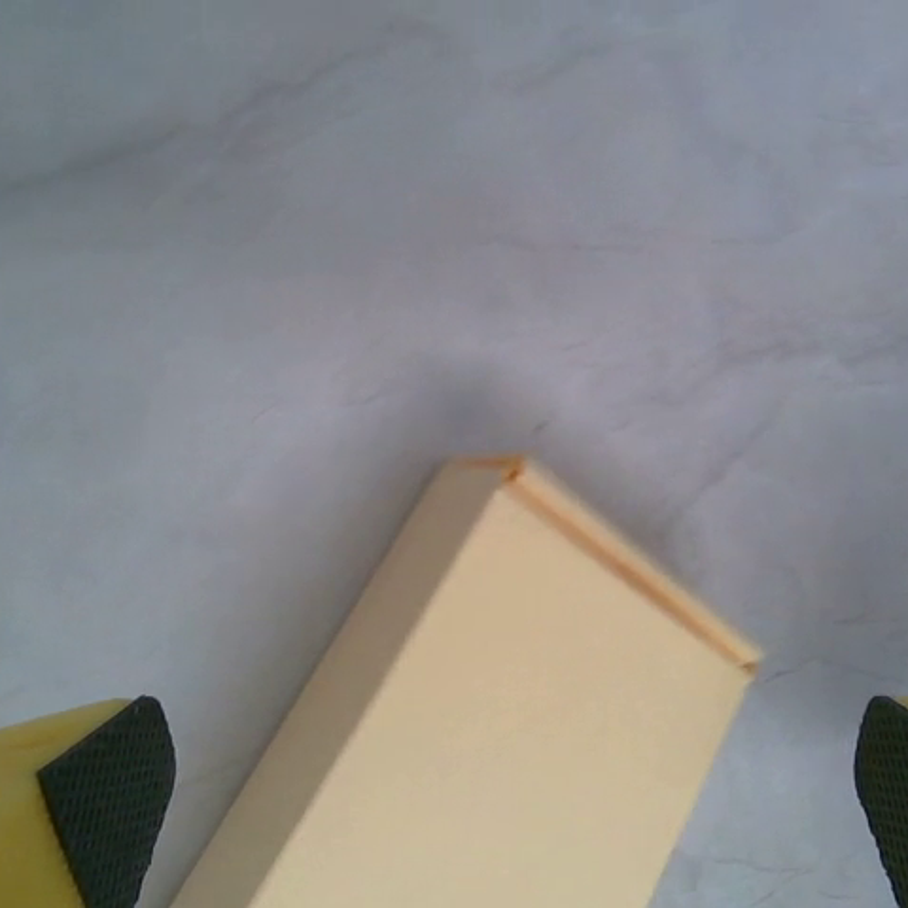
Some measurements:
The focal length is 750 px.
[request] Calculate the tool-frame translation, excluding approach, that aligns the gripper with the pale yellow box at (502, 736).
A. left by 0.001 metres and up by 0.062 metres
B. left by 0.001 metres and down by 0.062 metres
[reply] B.
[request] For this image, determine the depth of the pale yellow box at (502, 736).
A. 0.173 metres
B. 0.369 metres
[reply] A.
